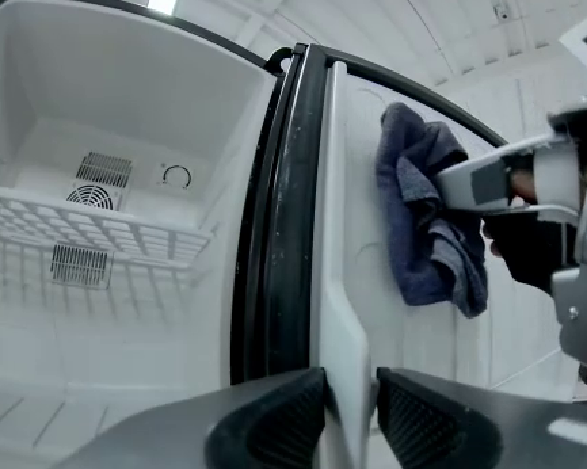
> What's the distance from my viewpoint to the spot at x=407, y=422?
About 5.3 cm.
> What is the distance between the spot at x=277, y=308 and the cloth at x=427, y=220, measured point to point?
Looks like 10.7 cm.
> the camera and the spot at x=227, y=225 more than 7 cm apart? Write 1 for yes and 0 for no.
1
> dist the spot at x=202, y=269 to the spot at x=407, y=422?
Close to 21.6 cm.
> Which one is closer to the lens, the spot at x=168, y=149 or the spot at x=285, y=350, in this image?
The spot at x=285, y=350, by the look of it.
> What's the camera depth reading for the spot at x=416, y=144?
That's 12.7 cm.
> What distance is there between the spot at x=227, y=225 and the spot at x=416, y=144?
They're about 15.5 cm apart.
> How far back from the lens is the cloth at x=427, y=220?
Somewhere near 11.3 cm.
